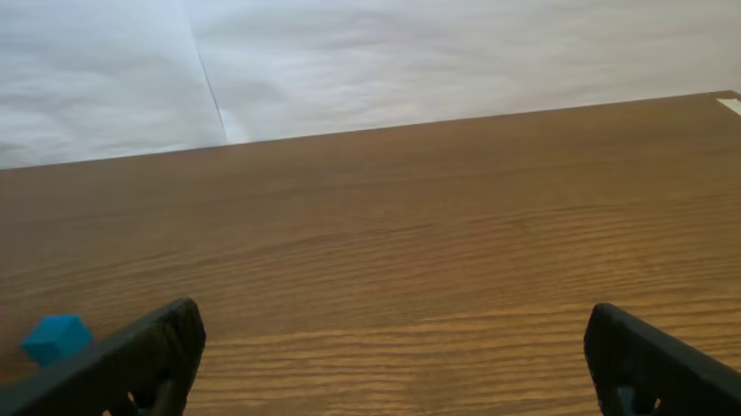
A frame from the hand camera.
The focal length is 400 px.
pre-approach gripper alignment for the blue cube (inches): left: 9.9 / down: 6.3
